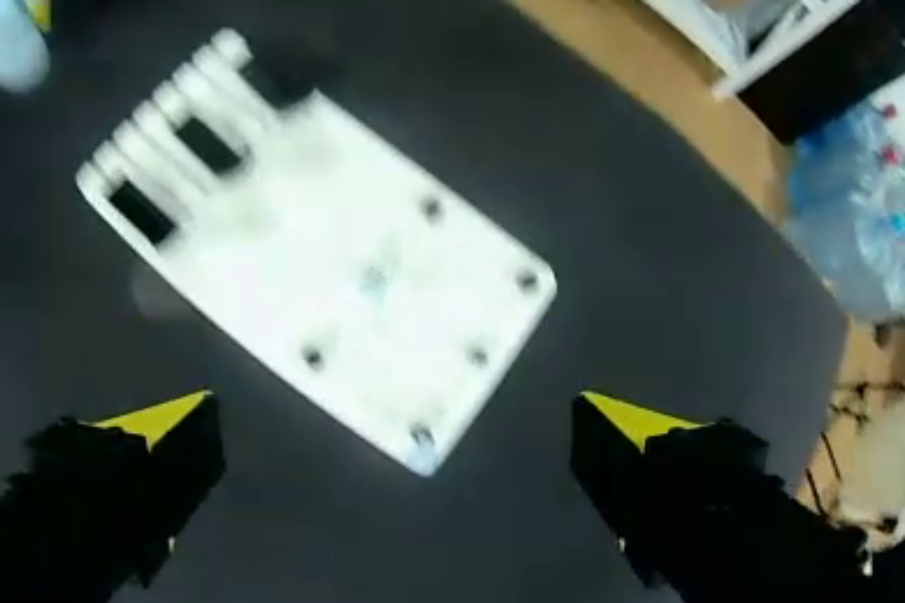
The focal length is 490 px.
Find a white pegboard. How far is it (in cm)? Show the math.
Pixel: (339, 263)
Opposite edges: (240, 343), (390, 148)
Size in pixels = sqrt((390 - 240)^2 + (343 - 148)^2) = 246 px
True size ≈ 15.8 cm
Distance from the camera = focal length * true size / size in pixels = 490 * 15.8 / 246 = 31.5 cm
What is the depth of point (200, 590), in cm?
23.0
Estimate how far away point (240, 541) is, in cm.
24.7
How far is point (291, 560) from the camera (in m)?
0.250
